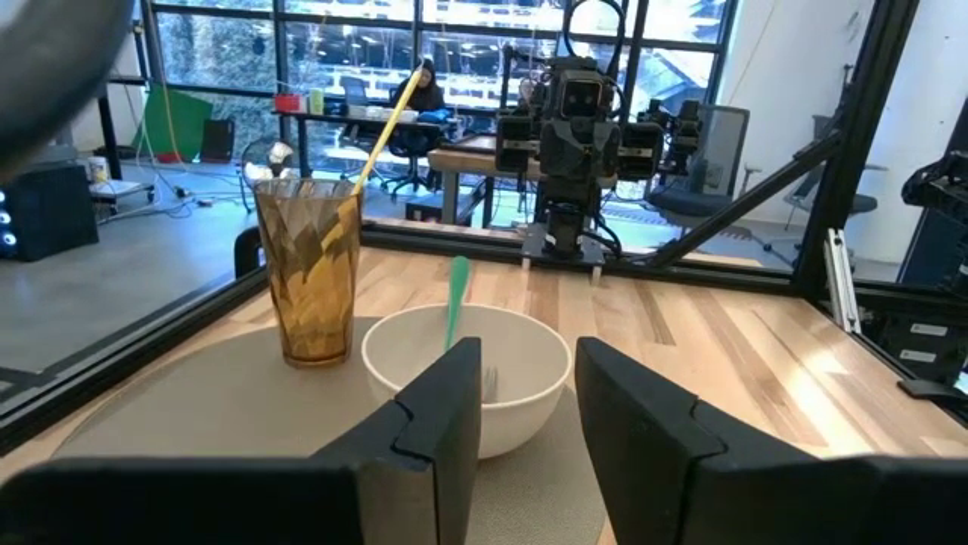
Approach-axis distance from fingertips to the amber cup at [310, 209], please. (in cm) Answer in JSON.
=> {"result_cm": 28.7}
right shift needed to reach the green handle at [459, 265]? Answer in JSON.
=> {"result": false}
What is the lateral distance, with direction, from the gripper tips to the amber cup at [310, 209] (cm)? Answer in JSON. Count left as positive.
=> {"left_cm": 15.2}
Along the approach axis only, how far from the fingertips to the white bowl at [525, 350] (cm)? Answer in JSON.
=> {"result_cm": 26.3}
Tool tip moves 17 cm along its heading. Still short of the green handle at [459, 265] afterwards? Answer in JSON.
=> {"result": true}
